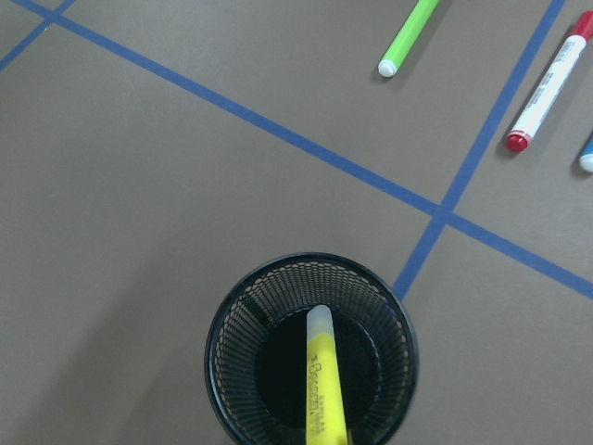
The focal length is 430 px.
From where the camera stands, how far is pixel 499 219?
0.965ft

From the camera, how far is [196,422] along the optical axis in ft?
0.860

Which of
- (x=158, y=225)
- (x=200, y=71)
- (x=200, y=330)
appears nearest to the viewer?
(x=200, y=330)

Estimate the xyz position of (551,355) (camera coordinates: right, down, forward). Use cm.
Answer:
(15.5, 8.0, 26.0)

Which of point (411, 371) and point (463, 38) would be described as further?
point (463, 38)

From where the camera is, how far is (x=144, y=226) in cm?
31.5

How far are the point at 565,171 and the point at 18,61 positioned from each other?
0.464m

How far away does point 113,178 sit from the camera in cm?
33.2

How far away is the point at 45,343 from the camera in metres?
0.288

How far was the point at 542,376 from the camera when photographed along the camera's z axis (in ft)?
0.839

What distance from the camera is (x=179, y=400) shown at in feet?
0.879

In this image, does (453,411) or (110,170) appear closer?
(453,411)

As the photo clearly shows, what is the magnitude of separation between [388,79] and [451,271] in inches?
6.41

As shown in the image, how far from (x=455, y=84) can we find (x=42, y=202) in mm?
334

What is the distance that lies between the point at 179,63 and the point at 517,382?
1.143ft

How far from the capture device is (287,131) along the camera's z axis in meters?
0.335

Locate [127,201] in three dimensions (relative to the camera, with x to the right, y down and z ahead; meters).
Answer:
(-0.127, -0.017, 0.324)

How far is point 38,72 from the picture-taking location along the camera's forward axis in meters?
0.380

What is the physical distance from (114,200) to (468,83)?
28.9cm

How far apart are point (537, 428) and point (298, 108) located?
0.269 m

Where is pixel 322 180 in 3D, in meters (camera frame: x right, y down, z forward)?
(0.019, -0.032, 0.317)

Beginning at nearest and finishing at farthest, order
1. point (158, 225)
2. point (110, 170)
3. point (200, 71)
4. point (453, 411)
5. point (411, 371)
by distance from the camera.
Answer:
point (411, 371) → point (453, 411) → point (158, 225) → point (110, 170) → point (200, 71)
